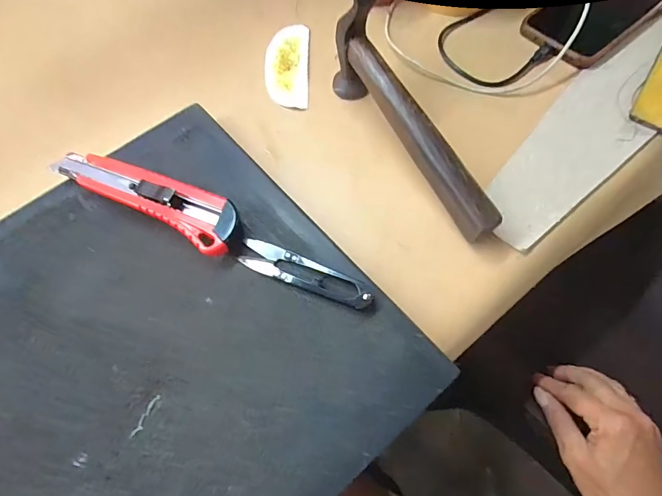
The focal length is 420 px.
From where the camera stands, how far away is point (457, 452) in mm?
1018

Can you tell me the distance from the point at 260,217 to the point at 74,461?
0.183 m

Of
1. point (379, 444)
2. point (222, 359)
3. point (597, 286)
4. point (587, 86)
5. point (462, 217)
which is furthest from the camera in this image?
point (597, 286)

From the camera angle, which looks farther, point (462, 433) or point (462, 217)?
point (462, 433)

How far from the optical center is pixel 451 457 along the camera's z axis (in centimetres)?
101.6

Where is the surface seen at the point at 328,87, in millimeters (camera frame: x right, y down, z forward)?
(-2, -147, 384)

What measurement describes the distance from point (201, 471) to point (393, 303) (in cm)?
14.8

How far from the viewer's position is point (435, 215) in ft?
1.072

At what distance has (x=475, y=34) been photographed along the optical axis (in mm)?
401

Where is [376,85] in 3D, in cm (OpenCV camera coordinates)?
(3.5, -12.6, 32.5)

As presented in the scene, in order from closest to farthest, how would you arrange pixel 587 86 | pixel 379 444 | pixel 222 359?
pixel 379 444
pixel 222 359
pixel 587 86

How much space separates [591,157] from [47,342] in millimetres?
421

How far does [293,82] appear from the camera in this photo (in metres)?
0.387

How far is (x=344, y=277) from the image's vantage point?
10.79 inches

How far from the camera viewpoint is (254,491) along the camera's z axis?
0.231 meters

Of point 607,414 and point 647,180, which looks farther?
point 647,180

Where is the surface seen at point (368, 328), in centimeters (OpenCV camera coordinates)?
(2.3, 5.1, 26.4)

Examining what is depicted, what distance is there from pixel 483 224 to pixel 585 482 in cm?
20.5

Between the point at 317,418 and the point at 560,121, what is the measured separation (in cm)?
31.1

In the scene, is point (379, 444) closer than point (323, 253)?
Yes

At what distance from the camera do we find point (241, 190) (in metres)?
0.316

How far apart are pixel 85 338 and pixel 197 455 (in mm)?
108

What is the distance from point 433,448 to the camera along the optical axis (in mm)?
1019
